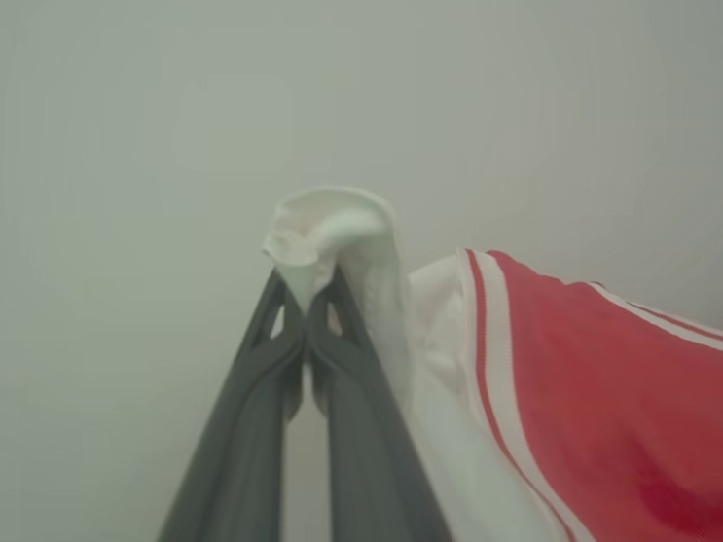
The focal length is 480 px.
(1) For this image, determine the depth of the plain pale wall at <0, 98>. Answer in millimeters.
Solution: The plain pale wall at <0, 98> sits about 217mm away.
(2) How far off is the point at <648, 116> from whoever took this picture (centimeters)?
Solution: Its depth is about 28.3cm.
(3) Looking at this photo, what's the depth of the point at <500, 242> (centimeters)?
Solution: Maybe 27.9cm.
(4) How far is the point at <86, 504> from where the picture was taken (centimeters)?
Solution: It's roughly 27.8cm from the lens.
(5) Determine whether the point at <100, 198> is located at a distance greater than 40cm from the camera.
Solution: No.
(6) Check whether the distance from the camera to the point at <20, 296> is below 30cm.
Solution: Yes.
